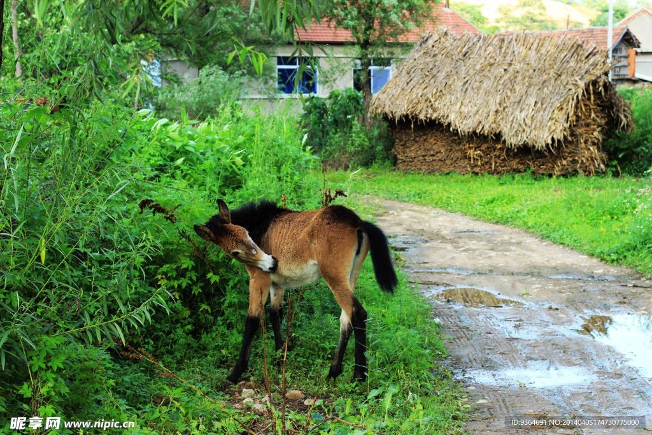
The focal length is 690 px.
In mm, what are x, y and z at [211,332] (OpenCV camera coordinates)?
(-911, 914, 5477)

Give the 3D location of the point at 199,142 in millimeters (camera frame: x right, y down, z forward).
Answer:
(-1252, -738, 6840)

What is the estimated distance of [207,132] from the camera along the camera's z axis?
7285mm

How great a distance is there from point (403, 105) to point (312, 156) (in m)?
9.98

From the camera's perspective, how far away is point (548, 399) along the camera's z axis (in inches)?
182

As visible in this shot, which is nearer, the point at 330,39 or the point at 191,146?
the point at 191,146

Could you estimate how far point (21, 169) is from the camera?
368 cm

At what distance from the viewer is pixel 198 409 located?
162 inches

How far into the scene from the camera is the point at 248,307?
5.48 meters

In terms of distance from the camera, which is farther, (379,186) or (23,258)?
(379,186)

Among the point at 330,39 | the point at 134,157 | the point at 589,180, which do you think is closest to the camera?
the point at 134,157

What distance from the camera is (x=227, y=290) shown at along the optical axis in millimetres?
5488

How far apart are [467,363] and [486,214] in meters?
7.00

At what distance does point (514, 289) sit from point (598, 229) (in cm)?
335

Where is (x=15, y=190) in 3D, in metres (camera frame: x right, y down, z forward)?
(-1.48, -0.13, 3.30)

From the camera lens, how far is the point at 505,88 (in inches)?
646

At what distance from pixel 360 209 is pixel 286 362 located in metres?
6.08

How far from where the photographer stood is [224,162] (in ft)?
21.9

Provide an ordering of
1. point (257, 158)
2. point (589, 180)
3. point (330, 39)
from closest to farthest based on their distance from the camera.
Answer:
point (257, 158) → point (589, 180) → point (330, 39)

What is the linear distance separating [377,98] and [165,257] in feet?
44.3

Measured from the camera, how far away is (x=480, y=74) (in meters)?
17.0

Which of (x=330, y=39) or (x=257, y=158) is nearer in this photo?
(x=257, y=158)

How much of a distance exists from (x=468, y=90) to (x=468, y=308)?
36.3 ft
